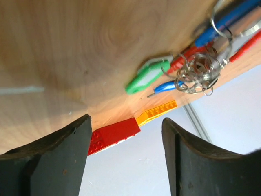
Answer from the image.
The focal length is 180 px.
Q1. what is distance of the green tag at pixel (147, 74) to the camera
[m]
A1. Roughly 0.121 m from the viewpoint.

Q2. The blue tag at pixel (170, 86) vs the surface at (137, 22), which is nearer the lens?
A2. The closer one is the surface at (137, 22).

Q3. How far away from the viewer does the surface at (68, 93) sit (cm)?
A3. Looks like 10.3 cm.

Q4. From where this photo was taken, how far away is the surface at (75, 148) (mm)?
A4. It's about 108 mm away.

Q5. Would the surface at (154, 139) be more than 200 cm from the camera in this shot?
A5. no

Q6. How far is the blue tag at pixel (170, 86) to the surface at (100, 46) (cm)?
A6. Roughly 14.1 cm.

